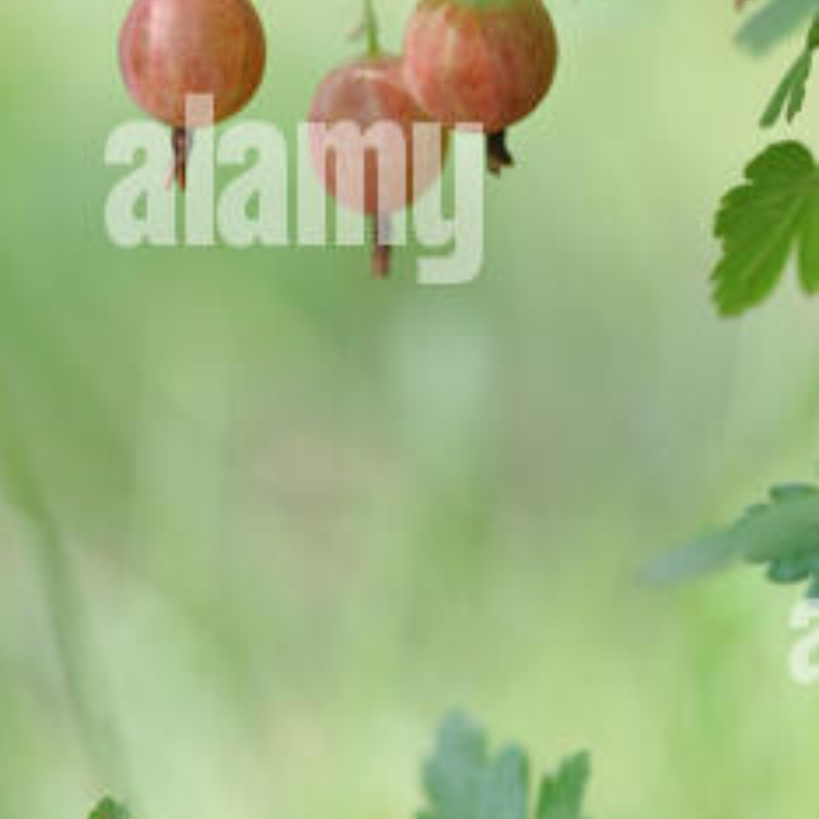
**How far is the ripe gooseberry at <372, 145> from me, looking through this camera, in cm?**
Somewhere near 30 cm.

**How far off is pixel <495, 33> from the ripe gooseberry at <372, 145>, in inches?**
Straight line: 1 in.

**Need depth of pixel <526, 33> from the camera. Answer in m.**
0.29 m from the camera.

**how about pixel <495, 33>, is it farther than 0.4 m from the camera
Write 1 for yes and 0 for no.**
0

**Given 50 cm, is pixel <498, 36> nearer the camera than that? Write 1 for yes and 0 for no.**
1

